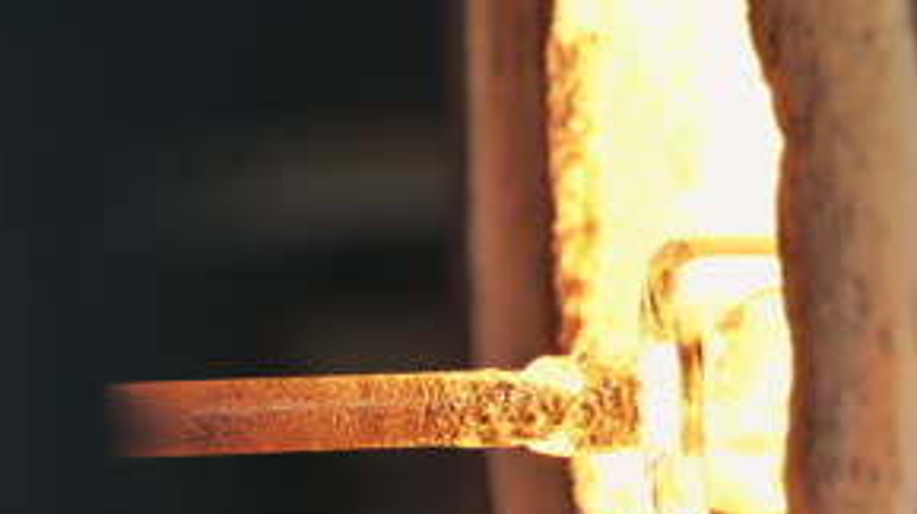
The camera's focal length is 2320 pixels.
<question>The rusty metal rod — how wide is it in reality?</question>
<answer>~2.2 centimetres</answer>
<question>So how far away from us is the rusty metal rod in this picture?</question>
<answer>~80.0 centimetres</answer>
